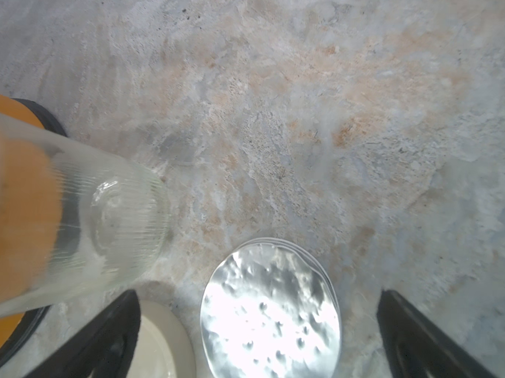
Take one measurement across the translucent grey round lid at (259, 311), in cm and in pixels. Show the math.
Actual size ≈ 8.2 cm
Edges: (200, 311), (338, 311)
Size in pixels = 338 - 200 = 138 px
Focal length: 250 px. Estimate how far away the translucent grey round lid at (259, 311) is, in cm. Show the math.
Distance from the camera = focal length * actual size / size in pixels = 250 * 8.2 / 138 = 14.9 cm
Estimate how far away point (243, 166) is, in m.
0.177
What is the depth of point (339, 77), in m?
0.177
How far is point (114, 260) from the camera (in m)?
0.139
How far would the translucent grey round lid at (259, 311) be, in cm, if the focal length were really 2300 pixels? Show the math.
Distance from the camera = focal length * actual size / size in pixels = 2300 * 8.2 / 138 = 136.7 cm
